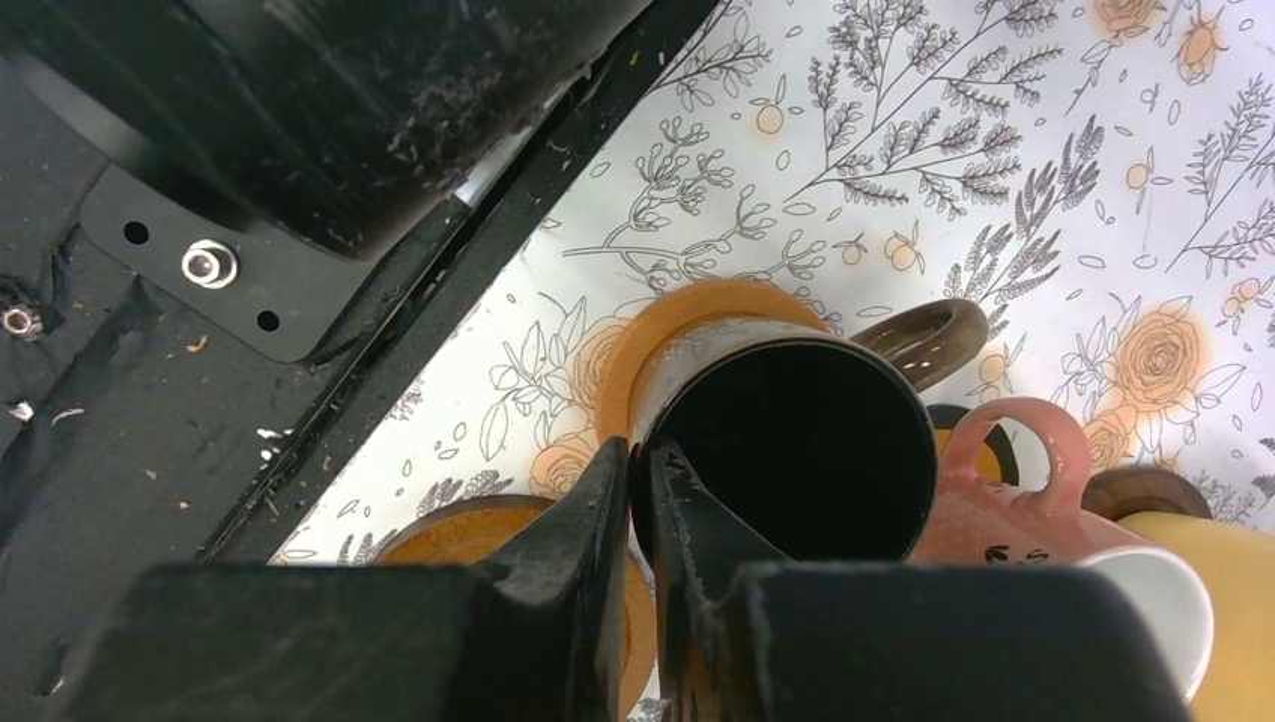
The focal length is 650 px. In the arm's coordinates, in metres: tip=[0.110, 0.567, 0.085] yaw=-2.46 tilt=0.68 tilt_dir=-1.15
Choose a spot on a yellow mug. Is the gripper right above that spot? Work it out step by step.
Yellow mug: pixel (1245, 609)
Spot straight below the gripper: (599, 377)
Gap right in the image: about 0.200 m
Gap up in the image: about -0.073 m
Image right, in the arm's axes = (cos(yaw), sin(yaw)) = (cos(-2.46), sin(-2.46)) = (-0.777, -0.630)
Image up, in the arm's axes = (-sin(yaw), cos(yaw)) = (0.630, -0.777)
Move = gap right * image right + gap up * image up = 0.200 * (-0.777, -0.630) + (-0.073) * (0.630, -0.777) = (-0.201, -0.069) m
Target = tip + move = (0.110, 0.567) + (-0.201, -0.069) = (-0.091, 0.498) m
Length of the move = sqrt((-0.201)^2 + (-0.069)^2) = 0.213 m
Lined up (within 0.02 m)? 0.213 >= 0.02, so no
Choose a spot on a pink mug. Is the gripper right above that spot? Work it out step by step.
Pink mug: pixel (1023, 521)
Spot straight below the gripper: (599, 377)
Gap right in the image: about 0.112 m
Gap up in the image: about -0.033 m
Image right, in the arm's axes = (cos(yaw), sin(yaw)) = (cos(-2.46), sin(-2.46)) = (-0.777, -0.630)
Image up, in the arm's axes = (-sin(yaw), cos(yaw)) = (0.630, -0.777)
Move = gap right * image right + gap up * image up = 0.112 * (-0.777, -0.630) + (-0.033) * (0.630, -0.777) = (-0.108, -0.045) m
Target = tip + move = (0.110, 0.567) + (-0.108, -0.045) = (0.002, 0.522) m
Length of the move = sqrt((-0.108)^2 + (-0.045)^2) = 0.117 m
Lined up (within 0.02 m)? 0.117 >= 0.02, so no
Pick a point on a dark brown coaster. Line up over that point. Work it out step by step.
Dark brown coaster: pixel (1138, 489)
Spot straight below the gripper: (599, 377)
Gap right in the image: about 0.224 m
Gap up in the image: about -0.059 m
Image right, in the arm's axes = (cos(yaw), sin(yaw)) = (cos(-2.46), sin(-2.46)) = (-0.777, -0.630)
Image up, in the arm's axes = (-sin(yaw), cos(yaw)) = (0.630, -0.777)
Move = gap right * image right + gap up * image up = 0.224 * (-0.777, -0.630) + (-0.059) * (0.630, -0.777) = (-0.211, -0.095) m
Target = tip + move = (0.110, 0.567) + (-0.211, -0.095) = (-0.101, 0.472) m
Length of the move = sqrt((-0.211)^2 + (-0.095)^2) = 0.231 m
Lined up to begin with (within 0.02 m)? 0.231 >= 0.02, so no
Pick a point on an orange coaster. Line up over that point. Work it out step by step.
Orange coaster: pixel (684, 319)
Spot straight below the gripper: (599, 377)
Gap right in the image: about 0.029 m
Gap up in the image: about 0.019 m
Image right, in the arm's axes = (cos(yaw), sin(yaw)) = (cos(-2.46), sin(-2.46)) = (-0.777, -0.630)
Image up, in the arm's axes = (-sin(yaw), cos(yaw)) = (0.630, -0.777)
Move = gap right * image right + gap up * image up = 0.029 * (-0.777, -0.630) + 0.019 * (0.630, -0.777) = (-0.011, -0.033) m
Target = tip + move = (0.110, 0.567) + (-0.011, -0.033) = (0.099, 0.534) m
Length of the move = sqrt((-0.011)^2 + (-0.033)^2) = 0.035 m
Lined up to begin with (within 0.02 m)? 0.035 >= 0.02, so no
